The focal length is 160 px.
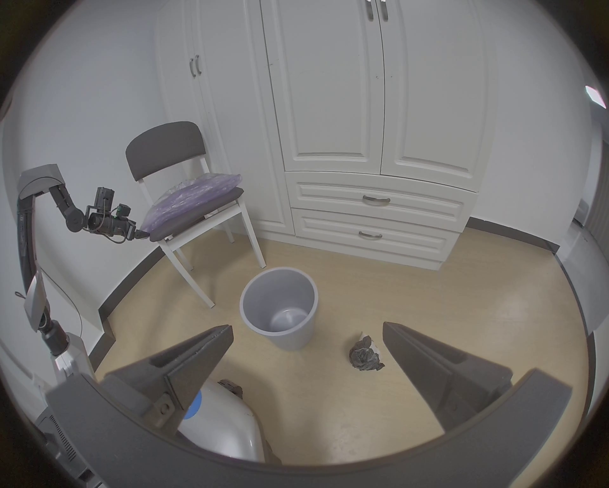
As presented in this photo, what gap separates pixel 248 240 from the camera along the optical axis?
108.0 cm

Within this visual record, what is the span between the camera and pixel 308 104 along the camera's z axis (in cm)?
47.6

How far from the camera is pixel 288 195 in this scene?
76.7cm

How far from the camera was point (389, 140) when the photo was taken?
46.2cm

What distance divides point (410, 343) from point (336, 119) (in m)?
0.640

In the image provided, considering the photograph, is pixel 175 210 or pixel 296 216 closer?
pixel 175 210

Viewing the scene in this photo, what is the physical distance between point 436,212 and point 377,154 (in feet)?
1.059

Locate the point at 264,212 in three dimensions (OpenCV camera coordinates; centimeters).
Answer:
(-22.6, -18.0, 90.2)

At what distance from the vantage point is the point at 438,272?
703mm

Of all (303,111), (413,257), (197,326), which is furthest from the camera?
(413,257)

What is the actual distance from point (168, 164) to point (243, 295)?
738 mm

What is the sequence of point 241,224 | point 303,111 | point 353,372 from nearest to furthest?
point 353,372 < point 303,111 < point 241,224

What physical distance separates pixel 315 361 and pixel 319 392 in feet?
0.348

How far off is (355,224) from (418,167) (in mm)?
353

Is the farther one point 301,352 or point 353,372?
point 301,352

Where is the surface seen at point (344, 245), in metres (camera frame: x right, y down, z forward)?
(0.208, 0.005, 0.846)

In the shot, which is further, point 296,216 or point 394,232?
point 296,216

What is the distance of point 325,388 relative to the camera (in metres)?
0.424

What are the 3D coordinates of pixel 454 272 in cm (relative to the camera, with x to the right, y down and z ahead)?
(80.6, 14.8, 68.6)

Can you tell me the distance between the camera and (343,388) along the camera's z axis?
1.365ft

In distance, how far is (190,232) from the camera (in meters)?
0.512

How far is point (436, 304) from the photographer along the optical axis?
1.908 feet

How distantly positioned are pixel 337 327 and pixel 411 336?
59.4 cm
